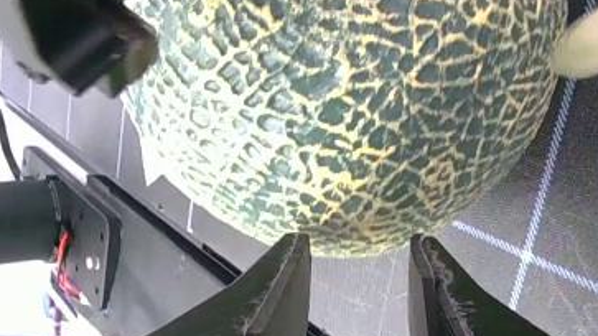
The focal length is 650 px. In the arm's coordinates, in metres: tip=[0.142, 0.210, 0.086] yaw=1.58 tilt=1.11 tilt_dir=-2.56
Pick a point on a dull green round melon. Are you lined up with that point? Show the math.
Dull green round melon: at (350, 81)
Spot straight below the gripper: (377, 247)
Error right in the image ≈ 0.014 m, after correcting for the viewing angle (in raw pixels, the point is left of the landing spot)
Error up in the image ≈ 0.036 m
Image right, in the arm's axes = (cos(yaw), sin(yaw)) = (cos(1.58), sin(1.58)) = (-0.009, 1.000)
Image up, in the arm's axes = (-sin(yaw), cos(yaw)) = (-1.000, -0.009)
Move = error right * image right + error up * image up = 0.014 * (-0.009, 1.000) + 0.036 * (-1.000, -0.009) = (-0.036, 0.014) m
Goal = tip + move = (0.142, 0.210) + (-0.036, 0.014) = (0.106, 0.224) m
Length of the move = sqrt((-0.036)^2 + 0.014^2) = 0.039 m
Lined up (within 0.02 m)? 0.039 >= 0.02, so no
